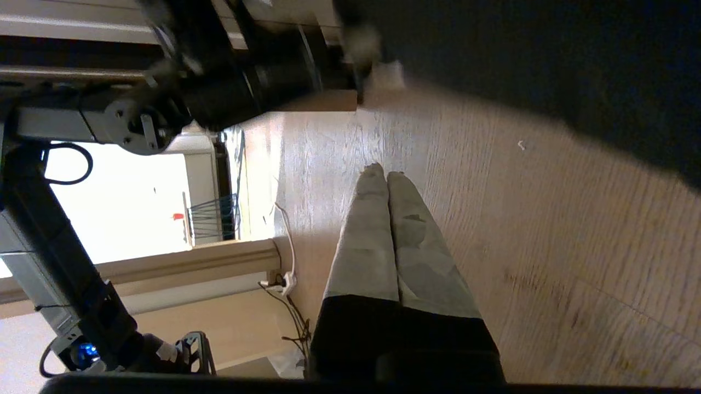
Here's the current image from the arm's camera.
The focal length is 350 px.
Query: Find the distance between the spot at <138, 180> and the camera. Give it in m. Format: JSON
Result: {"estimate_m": 2.93}
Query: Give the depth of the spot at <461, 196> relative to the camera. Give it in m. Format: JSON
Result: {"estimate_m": 0.48}
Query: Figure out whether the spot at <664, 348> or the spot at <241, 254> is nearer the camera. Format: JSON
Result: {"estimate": "spot at <664, 348>"}
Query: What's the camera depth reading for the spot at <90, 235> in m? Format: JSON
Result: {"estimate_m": 2.81}
